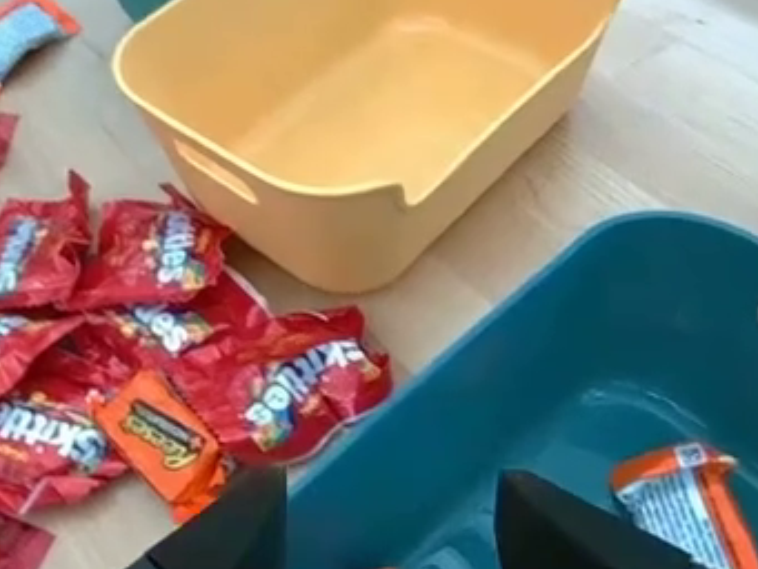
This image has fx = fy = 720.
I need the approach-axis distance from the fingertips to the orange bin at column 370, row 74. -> 31.8 cm
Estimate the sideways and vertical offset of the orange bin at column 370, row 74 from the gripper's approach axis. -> 1.1 cm to the right, 6.6 cm up
